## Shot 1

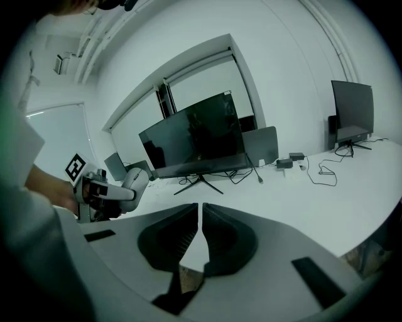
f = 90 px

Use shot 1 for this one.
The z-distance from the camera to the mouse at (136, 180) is 196mm.
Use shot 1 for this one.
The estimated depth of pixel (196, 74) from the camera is 712mm.
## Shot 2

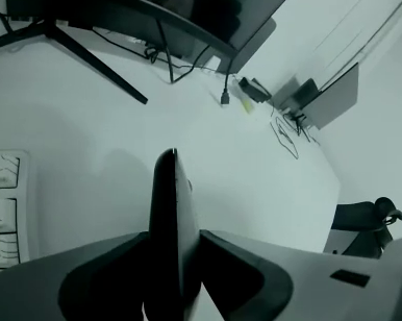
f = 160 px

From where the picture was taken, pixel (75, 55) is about 163mm away.
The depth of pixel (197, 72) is 406mm.
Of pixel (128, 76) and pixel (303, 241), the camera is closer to pixel (128, 76).
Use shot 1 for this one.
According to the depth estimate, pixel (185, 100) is 828mm from the camera.
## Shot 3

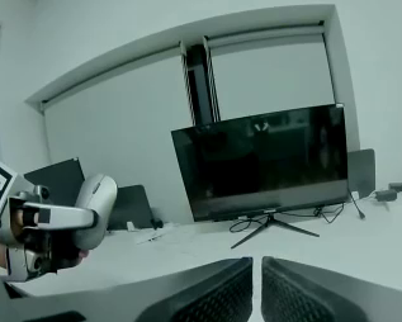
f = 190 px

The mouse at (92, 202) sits 266mm from the camera.
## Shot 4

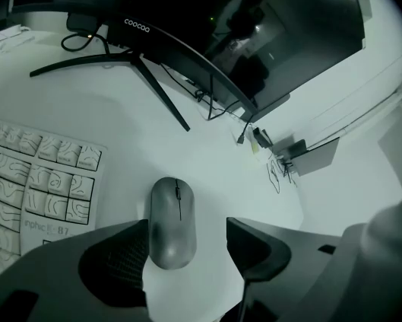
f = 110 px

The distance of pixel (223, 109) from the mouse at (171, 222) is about 446mm.
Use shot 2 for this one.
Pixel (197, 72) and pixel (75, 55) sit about 313mm from each other.
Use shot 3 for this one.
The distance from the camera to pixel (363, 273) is 337mm.
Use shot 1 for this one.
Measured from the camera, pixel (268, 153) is 529mm away.
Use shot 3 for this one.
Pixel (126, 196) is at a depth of 1056mm.
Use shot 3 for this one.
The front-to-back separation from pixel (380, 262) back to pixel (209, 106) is 798mm.
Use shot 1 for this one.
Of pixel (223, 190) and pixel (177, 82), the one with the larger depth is pixel (177, 82).
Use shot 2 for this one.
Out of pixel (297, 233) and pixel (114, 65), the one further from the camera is pixel (297, 233).
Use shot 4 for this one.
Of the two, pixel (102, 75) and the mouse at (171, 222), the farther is pixel (102, 75).
